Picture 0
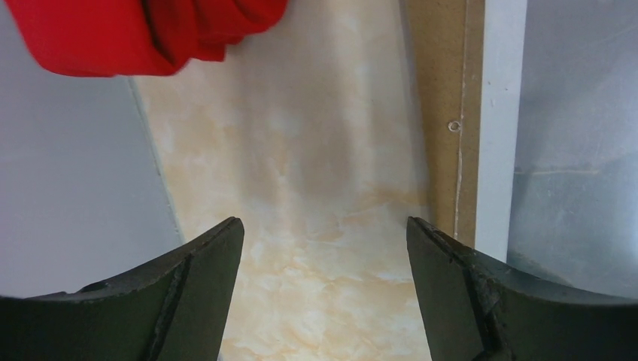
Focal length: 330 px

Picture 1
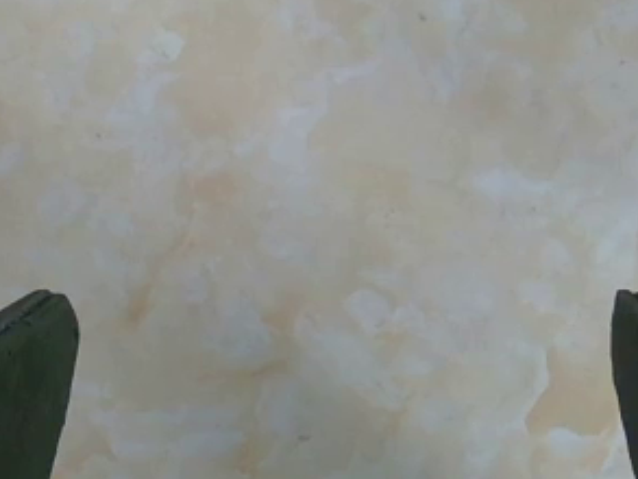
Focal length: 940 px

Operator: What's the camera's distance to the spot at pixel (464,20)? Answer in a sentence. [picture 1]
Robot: I'd estimate 13.2 in.
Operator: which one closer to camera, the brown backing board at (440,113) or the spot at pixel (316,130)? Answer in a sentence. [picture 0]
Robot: The closer one is the brown backing board at (440,113).
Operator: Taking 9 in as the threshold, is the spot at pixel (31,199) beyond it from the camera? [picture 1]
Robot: Yes
